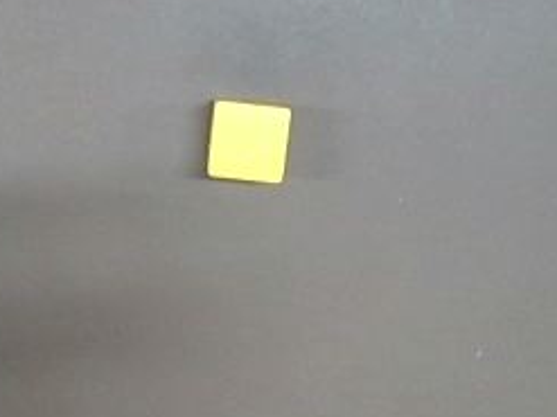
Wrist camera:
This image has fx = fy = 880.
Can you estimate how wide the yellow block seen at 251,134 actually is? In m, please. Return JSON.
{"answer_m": 0.052}
